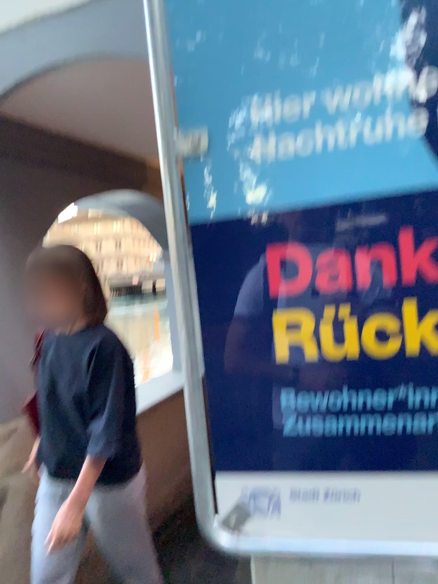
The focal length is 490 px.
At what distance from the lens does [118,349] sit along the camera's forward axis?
162 centimetres

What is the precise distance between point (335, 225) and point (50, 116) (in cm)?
161

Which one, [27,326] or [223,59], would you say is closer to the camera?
[223,59]

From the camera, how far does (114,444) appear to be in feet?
4.75

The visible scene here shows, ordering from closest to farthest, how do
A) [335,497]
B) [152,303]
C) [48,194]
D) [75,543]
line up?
[335,497] → [75,543] → [48,194] → [152,303]

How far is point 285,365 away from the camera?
71 centimetres

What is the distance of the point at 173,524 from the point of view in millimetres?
3082

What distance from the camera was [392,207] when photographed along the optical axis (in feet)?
2.19

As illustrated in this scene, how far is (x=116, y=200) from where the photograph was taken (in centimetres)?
286

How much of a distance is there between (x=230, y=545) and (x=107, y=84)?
1.48 metres

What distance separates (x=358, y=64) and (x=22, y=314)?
187cm

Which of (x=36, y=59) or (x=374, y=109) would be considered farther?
(x=36, y=59)

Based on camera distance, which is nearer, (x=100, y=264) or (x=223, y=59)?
(x=223, y=59)

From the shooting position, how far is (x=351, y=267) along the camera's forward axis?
68 cm

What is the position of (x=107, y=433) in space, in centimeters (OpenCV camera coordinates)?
(-33, 45, 147)

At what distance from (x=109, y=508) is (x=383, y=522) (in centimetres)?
117

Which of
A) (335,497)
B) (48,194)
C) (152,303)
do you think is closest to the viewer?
(335,497)

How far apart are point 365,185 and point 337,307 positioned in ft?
0.58

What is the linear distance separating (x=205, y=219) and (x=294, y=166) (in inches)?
5.9

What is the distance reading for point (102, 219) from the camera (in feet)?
9.37

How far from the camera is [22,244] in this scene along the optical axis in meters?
2.19

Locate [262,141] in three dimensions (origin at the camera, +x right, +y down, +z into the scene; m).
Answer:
(0.06, -0.21, 0.70)

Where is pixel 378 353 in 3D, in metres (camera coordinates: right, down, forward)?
(0.23, 0.10, 0.68)
